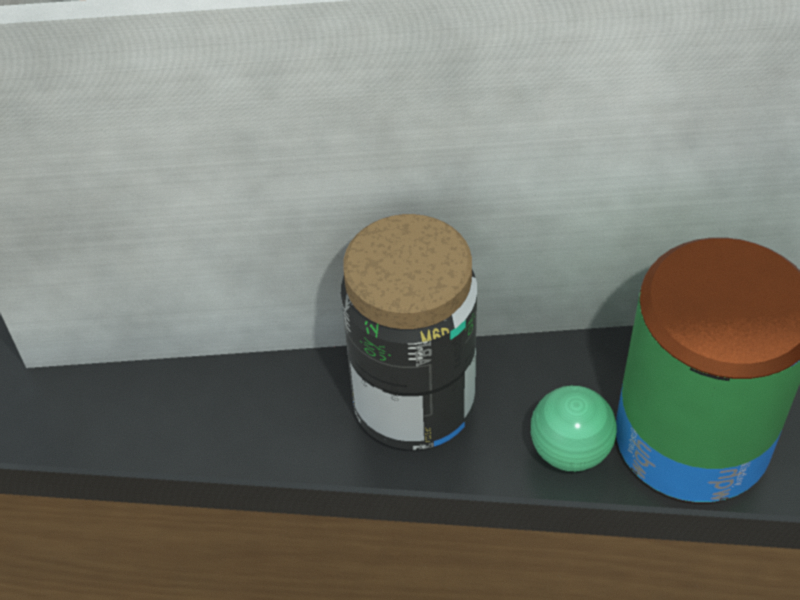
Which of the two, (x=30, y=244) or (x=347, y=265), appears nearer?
(x=347, y=265)

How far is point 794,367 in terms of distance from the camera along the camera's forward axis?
50.6 centimetres

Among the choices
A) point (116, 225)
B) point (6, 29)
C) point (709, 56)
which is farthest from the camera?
point (116, 225)

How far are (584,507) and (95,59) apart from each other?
29.7cm

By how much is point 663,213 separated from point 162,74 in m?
0.237

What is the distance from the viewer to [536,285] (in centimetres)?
61.8

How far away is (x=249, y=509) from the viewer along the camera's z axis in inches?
24.41

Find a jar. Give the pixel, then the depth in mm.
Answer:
(410, 330), 532 mm

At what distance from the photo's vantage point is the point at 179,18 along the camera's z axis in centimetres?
47.6

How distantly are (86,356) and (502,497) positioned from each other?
0.224 m

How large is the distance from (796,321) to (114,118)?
0.953 ft

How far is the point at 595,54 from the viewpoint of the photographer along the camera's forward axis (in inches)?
19.80

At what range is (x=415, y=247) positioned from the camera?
21.22 inches

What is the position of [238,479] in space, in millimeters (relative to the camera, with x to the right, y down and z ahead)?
(-77, 86, 601)

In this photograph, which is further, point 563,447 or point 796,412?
point 796,412

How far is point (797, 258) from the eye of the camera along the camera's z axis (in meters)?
0.614

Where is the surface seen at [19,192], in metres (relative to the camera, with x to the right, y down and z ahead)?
(-0.165, -0.047, 0.544)

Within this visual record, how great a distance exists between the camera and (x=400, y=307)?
52.0 cm
